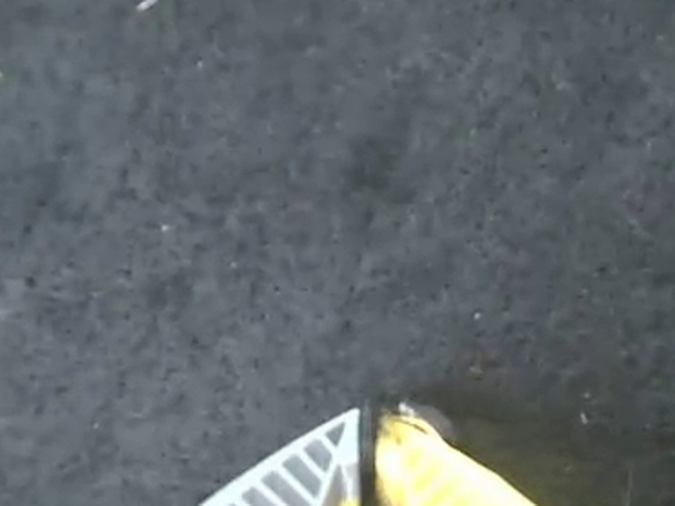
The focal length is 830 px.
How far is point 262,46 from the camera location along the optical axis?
122 millimetres

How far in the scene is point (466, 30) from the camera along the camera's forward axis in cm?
11.7

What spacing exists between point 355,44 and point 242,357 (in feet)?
0.16

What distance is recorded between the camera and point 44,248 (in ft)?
0.42

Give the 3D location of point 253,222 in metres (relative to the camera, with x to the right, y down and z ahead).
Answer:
(-0.012, -0.004, 0.124)

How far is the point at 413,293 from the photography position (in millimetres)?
121

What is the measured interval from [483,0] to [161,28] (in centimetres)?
4.6

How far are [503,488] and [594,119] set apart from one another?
5.3cm

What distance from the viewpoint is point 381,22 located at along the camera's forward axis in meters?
0.12

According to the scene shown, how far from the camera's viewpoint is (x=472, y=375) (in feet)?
0.40

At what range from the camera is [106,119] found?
0.13 meters

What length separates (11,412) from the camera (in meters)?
0.13

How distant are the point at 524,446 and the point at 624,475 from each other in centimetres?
1.6

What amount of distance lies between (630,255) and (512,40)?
35 mm

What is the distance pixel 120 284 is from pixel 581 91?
73 mm

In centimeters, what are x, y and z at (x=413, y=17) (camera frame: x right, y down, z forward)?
(1.1, -3.3, 11.8)

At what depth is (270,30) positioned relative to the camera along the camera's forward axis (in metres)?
0.12

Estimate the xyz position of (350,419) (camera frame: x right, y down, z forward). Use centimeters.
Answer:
(0.2, 2.5, 12.1)
